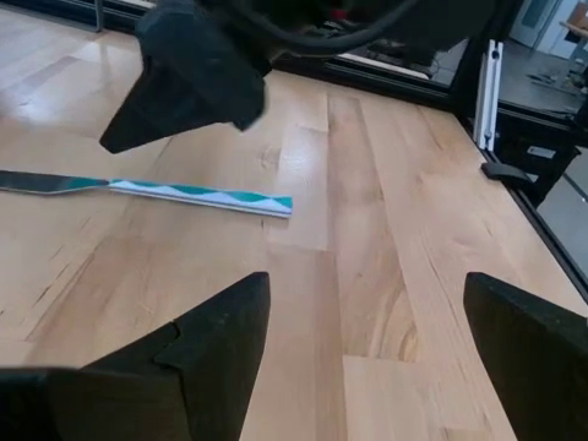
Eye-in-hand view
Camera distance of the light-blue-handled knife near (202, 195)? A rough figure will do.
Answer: roughly 281 mm
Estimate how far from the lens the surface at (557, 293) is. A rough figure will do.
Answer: roughly 280 mm
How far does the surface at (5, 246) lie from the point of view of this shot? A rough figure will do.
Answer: roughly 221 mm
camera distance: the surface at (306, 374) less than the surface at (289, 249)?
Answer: yes
